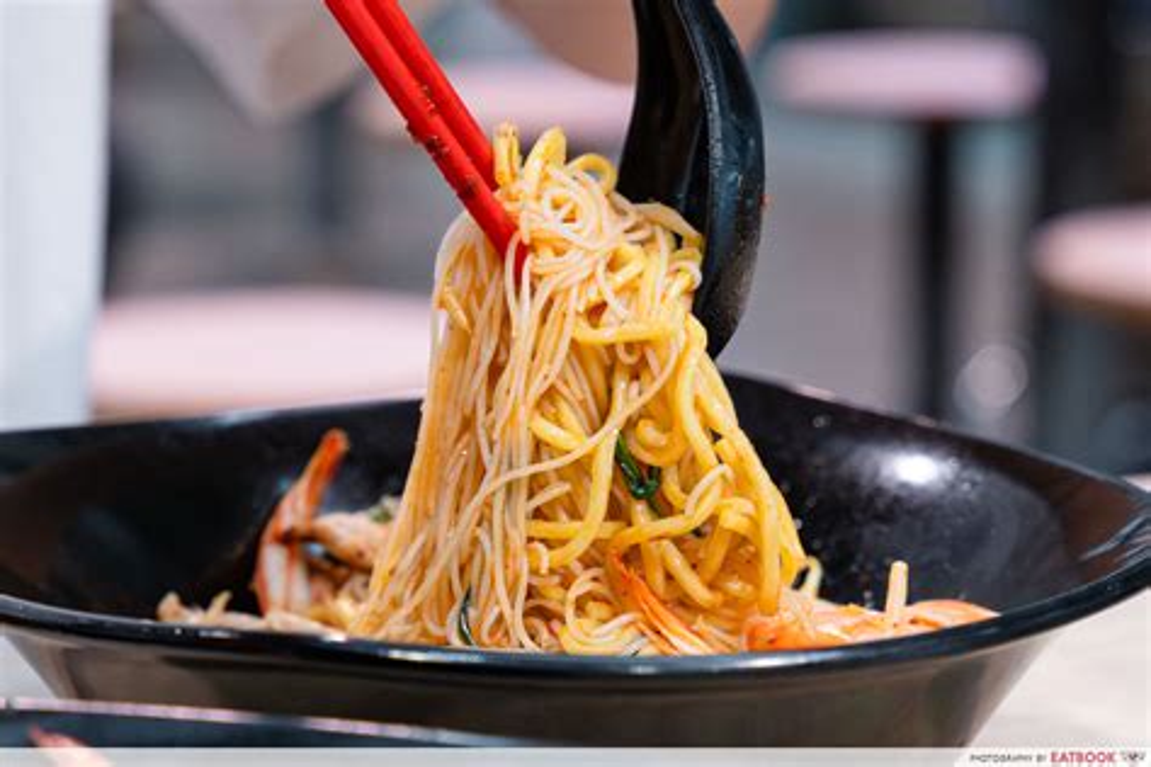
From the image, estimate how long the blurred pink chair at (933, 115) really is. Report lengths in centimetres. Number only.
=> 43
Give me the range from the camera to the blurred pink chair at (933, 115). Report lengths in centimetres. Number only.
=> 325
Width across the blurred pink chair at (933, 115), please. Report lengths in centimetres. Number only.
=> 28
